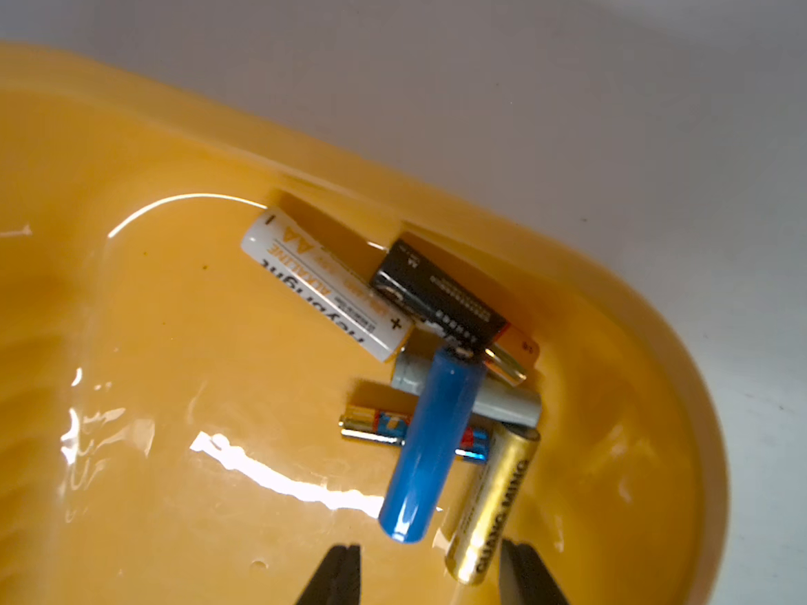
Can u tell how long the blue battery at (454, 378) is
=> 0.05m
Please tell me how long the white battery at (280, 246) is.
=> 0.05m
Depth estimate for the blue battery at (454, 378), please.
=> 0.12m
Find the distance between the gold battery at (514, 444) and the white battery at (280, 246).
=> 0.08m
